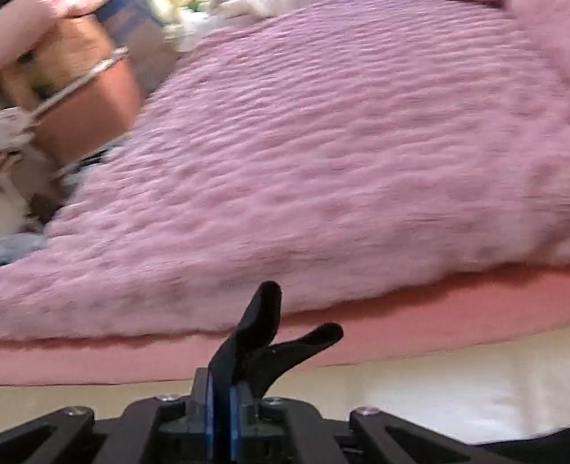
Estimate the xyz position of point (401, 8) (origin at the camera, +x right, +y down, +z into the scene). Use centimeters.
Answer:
(43.4, -79.2, 132.3)

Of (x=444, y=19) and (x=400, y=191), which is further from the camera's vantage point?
(x=444, y=19)

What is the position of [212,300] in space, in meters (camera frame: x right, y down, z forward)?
(-0.101, 0.095, 0.586)

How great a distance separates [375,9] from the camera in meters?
1.412

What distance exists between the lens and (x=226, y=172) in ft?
2.659

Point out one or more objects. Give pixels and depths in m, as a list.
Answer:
- fluffy pink blanket [370,134]: 0.735 m

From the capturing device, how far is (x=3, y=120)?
138.7cm

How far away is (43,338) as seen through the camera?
2.334ft

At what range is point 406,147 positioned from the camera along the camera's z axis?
653mm

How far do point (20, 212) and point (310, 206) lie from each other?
163.1cm

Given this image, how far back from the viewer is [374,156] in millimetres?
659

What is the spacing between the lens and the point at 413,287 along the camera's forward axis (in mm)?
530

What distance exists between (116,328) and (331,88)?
0.711 metres

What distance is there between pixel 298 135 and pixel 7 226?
150.9 cm

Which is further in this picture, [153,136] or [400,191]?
[153,136]

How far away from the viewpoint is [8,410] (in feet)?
2.213

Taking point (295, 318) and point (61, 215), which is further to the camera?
point (61, 215)

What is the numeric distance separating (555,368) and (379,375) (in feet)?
0.682
